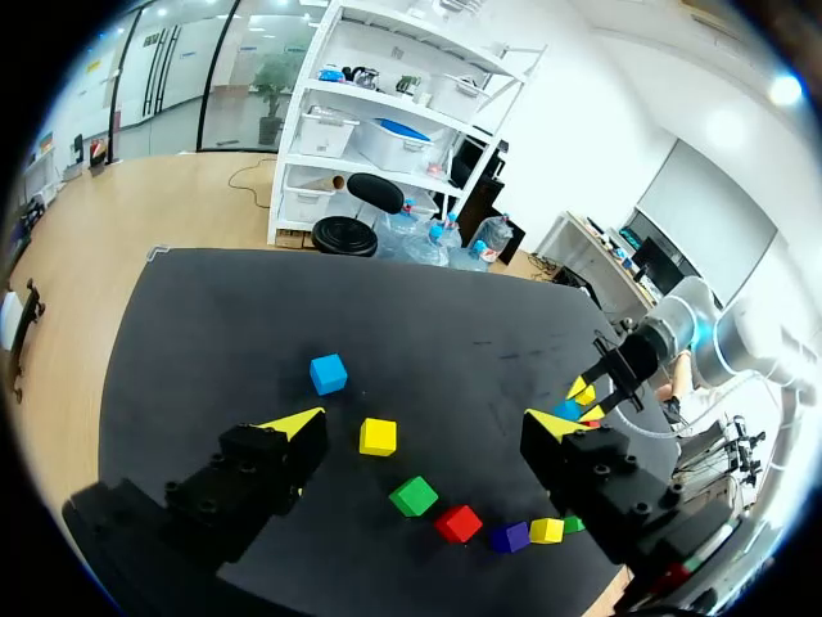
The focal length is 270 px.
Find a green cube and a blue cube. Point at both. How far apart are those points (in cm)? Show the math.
Green cube: pixel (415, 495), depth: about 20.7 cm
Blue cube: pixel (329, 375), depth: about 25.6 cm
Difference in the image plane: about 13.6 cm
Depth difference = 25.6 - 20.7 = 4.9 cm
Straight-line distance = sqrt(difference in the image plane^2 + depth difference^2) = sqrt(13.6^2 + 4.9^2) = 14.5 cm
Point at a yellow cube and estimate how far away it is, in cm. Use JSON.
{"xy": [378, 433], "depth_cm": 23.7}
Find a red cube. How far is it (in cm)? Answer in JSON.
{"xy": [457, 523], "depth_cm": 19.8}
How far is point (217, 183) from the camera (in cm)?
160.0
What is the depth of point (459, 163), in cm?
174.1
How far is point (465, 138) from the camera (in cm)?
165.6
